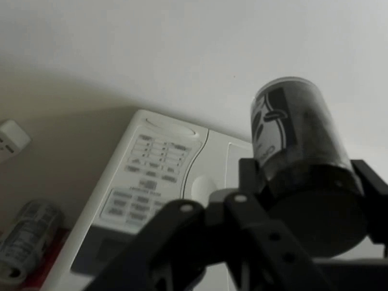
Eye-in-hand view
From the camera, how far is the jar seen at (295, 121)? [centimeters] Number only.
15.4
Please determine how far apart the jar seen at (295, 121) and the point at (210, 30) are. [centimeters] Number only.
31.5
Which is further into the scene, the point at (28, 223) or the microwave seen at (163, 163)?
point at (28, 223)
